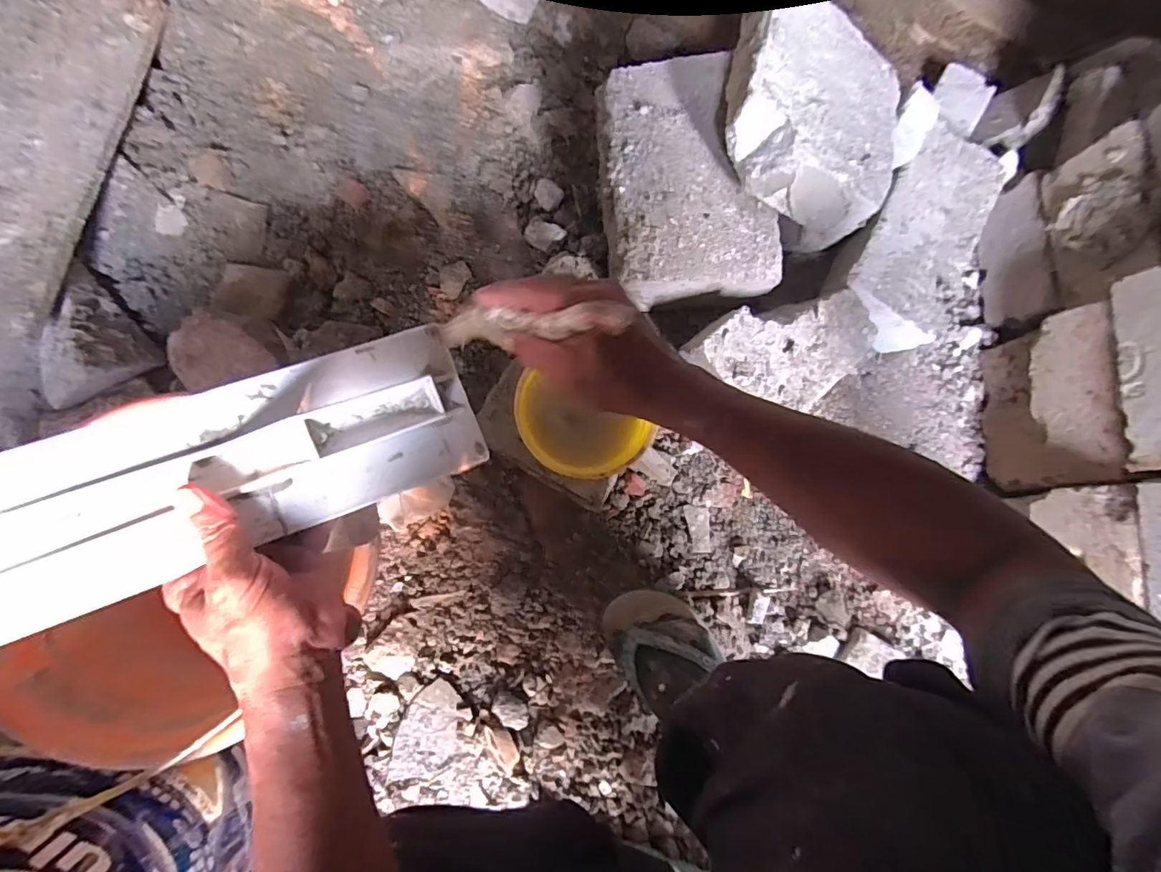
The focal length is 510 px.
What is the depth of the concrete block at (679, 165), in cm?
63.4
